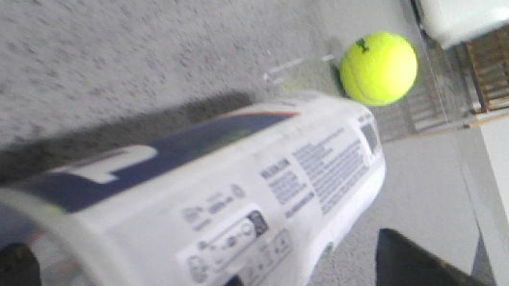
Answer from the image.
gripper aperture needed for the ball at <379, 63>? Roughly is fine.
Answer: 7 cm
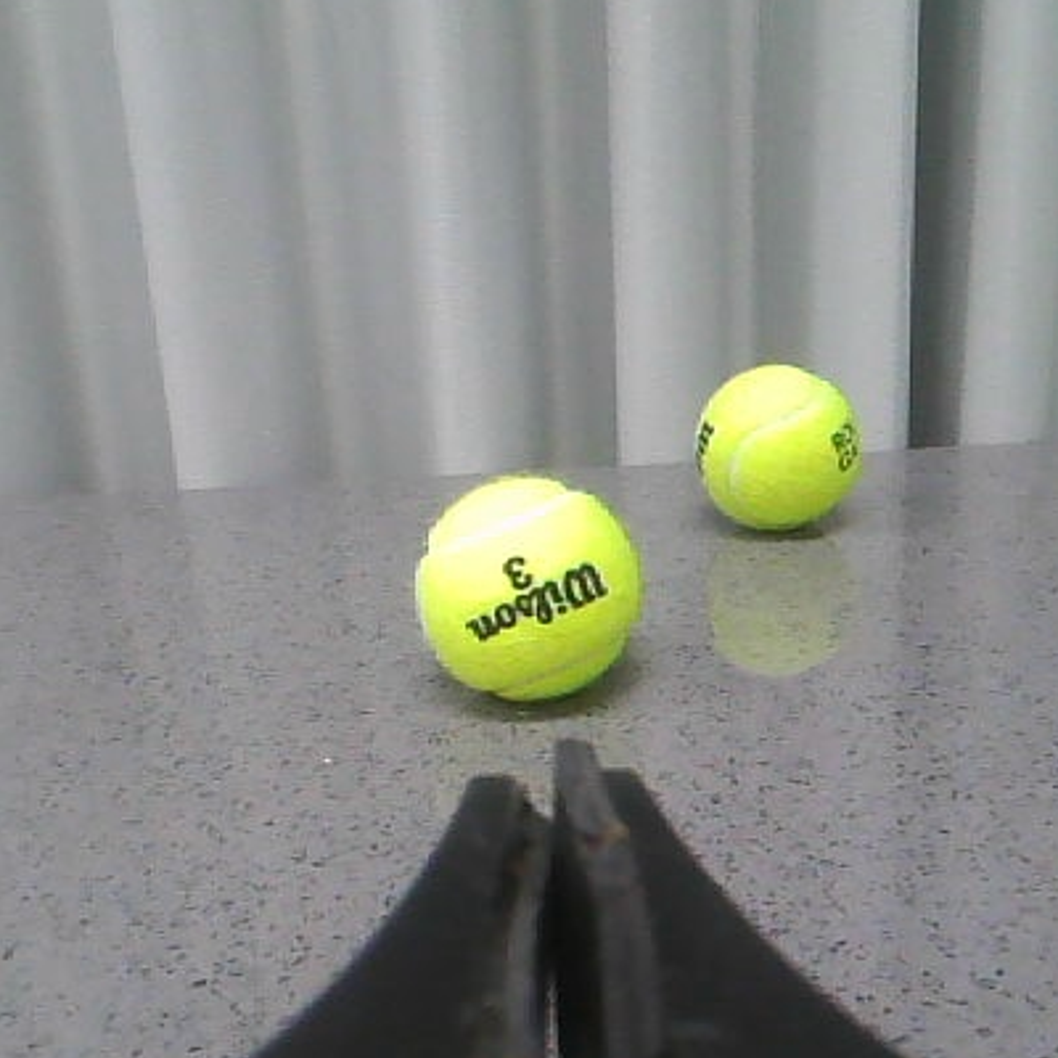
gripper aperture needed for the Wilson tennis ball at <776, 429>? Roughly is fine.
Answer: 6 cm
